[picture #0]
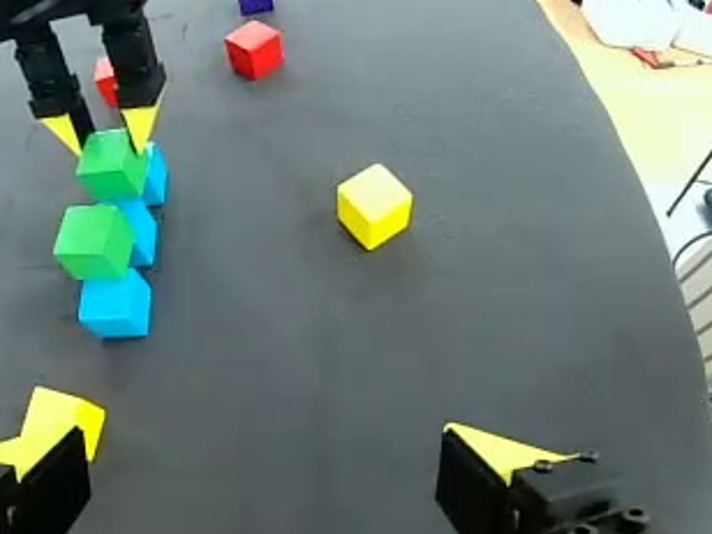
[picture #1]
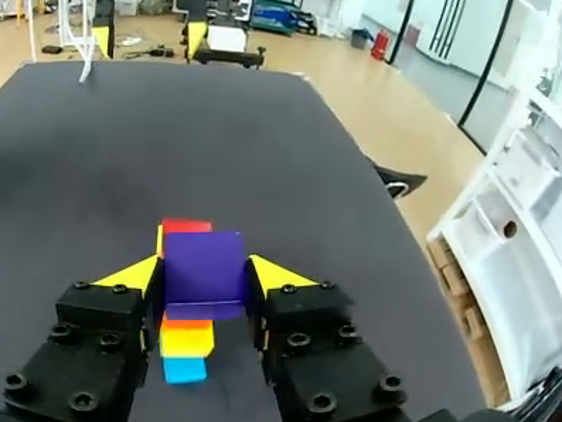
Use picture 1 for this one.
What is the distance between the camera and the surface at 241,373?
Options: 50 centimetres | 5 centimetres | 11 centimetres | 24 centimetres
24 centimetres
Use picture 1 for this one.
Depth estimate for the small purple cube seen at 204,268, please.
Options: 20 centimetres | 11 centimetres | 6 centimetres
11 centimetres
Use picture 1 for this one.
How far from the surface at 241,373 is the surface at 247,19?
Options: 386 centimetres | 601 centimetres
386 centimetres
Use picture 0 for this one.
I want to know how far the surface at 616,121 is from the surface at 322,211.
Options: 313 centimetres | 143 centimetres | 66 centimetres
143 centimetres
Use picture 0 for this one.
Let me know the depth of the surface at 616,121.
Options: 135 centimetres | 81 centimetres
135 centimetres
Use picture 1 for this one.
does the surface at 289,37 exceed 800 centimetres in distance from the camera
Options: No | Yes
No
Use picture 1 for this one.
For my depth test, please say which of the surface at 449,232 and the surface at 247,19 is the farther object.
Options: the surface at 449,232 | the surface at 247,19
the surface at 247,19
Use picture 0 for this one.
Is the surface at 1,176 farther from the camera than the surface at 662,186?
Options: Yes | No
No
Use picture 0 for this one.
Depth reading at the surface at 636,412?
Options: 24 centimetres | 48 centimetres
24 centimetres
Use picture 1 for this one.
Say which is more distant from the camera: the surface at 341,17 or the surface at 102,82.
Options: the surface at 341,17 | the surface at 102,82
the surface at 341,17
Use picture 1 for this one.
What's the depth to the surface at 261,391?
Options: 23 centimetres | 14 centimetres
23 centimetres
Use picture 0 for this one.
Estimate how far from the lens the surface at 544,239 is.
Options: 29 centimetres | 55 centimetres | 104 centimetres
29 centimetres
